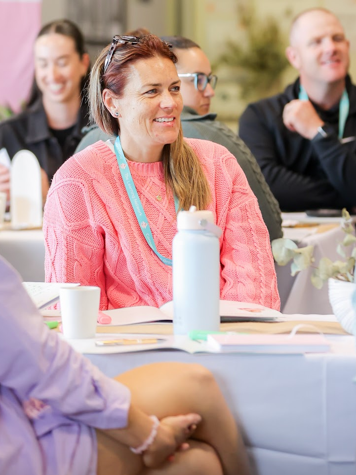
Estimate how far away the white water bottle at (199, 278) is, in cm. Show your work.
Edges: (192, 205), (188, 334)
True span: about 25.8 cm
Apparent span = sqrt((192 - 188)^2 + (334 - 205)^2) = 129 px
Focal length: about 1460 px
Depth = focal length * true span / apparent span = 1460 * 25.8 / 129 = 292.0 cm
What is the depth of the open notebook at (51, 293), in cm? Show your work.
Edges: (22, 283), (79, 284)
True span: about 12.3 cm
Apparent span = sqrt((79 - 22)^2 + (284 - 283)^2) = 57 px
Depth = focal length * true span / apparent span = 1460 * 12.3 / 57 = 315.1 cm
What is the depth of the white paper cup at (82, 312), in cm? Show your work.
Edges: (79, 285), (79, 339)
True span: about 10.7 cm
Apparent span = 339 - 285 = 54 px
Depth = focal length * true span / apparent span = 1460 * 10.7 / 54 = 289.3 cm
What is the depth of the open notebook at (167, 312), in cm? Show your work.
Edges: (98, 316), (278, 311)
True span: about 38.2 cm
Apparent span = sqrt((278 - 98)^2 + (316 - 311)^2) = 180 px
Depth = focal length * true span / apparent span = 1460 * 38.2 / 180 = 309.8 cm
